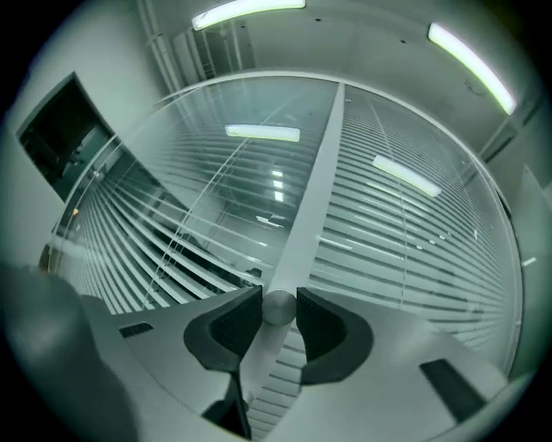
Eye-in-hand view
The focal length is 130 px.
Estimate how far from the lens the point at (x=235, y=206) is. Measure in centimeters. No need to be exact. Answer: About 19 cm.
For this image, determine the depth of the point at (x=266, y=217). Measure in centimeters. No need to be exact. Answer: About 18 cm.
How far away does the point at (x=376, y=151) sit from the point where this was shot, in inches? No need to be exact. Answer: About 9 in.
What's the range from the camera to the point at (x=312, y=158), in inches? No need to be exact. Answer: About 9 in.
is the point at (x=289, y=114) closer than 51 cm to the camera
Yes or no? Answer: Yes.
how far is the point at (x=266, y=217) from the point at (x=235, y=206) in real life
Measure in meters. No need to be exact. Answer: About 0.05 m.
